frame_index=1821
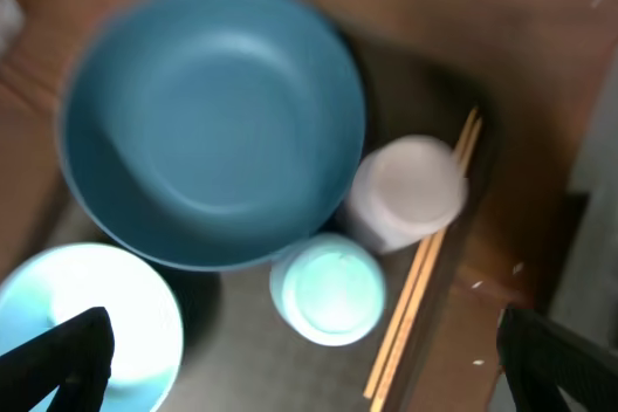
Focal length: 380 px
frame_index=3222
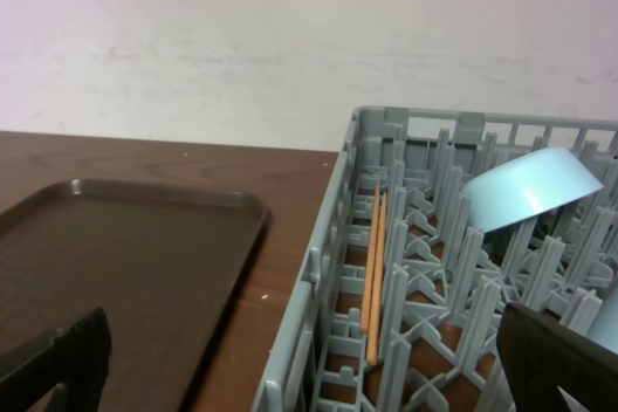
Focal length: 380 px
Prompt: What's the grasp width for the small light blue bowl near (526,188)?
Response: 50 mm

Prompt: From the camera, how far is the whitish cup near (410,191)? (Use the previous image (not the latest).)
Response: 219 mm

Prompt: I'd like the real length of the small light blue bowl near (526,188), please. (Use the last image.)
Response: 105 mm

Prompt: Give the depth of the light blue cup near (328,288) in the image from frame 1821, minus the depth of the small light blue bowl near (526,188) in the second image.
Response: -92 mm

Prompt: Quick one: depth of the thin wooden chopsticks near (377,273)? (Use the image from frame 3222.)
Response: 330 mm

